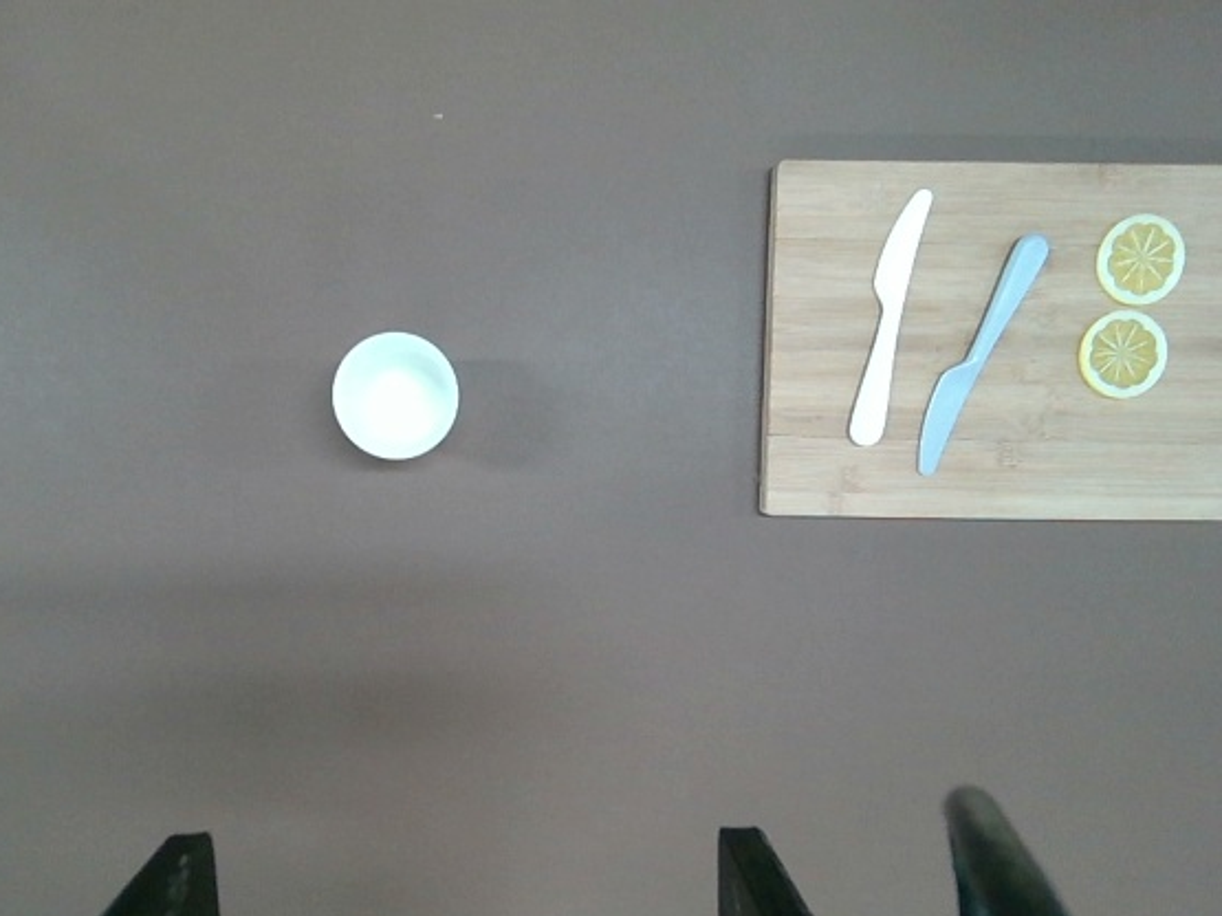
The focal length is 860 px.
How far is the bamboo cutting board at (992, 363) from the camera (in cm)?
57.9
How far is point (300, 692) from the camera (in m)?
0.61
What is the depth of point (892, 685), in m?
0.61
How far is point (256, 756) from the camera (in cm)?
61.9
